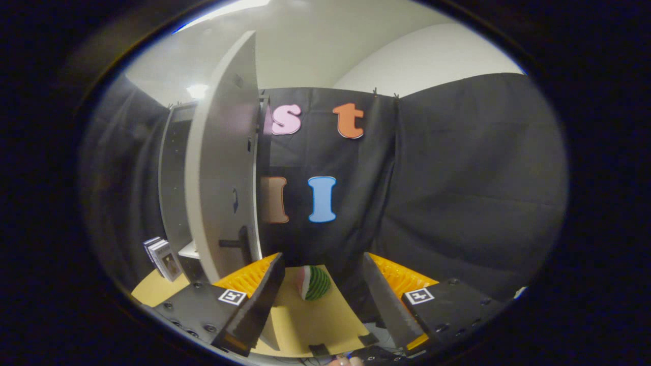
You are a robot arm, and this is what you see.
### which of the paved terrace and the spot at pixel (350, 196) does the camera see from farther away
I can't answer that: there isn't a paved terrace in the photo.

### Find the depth of the watermelon slice toy. [m]
0.675 m

